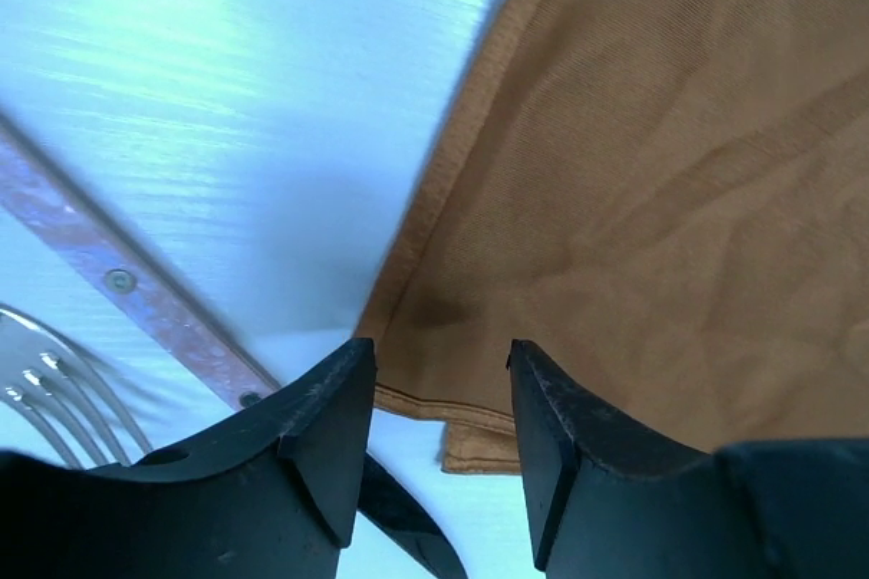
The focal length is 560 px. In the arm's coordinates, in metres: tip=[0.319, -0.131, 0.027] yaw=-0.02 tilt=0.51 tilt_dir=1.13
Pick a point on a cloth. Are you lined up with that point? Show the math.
Cloth: pixel (668, 194)
Spot straight below the gripper: (430, 318)
Error right in the picture ≈ 0.071 m
Error up in the picture ≈ 0.033 m
Picture right, in the arm's axes = (cos(yaw), sin(yaw)) = (cos(-0.02), sin(-0.02)) = (1.000, -0.020)
Picture up, in the arm's axes = (-sin(yaw), cos(yaw)) = (0.020, 1.000)
Move = error right × picture right + error up × picture up = 0.071 × (1.000, -0.020) + 0.033 × (0.020, 1.000) = (0.072, 0.032) m
Target = tip + move = (0.319, -0.131) + (0.072, 0.032) = (0.391, -0.099) m
Distance to move = √(0.072² + 0.032²) = 0.079 m
Lined up (within 0.02 m)? 0.079 ≥ 0.02, so no
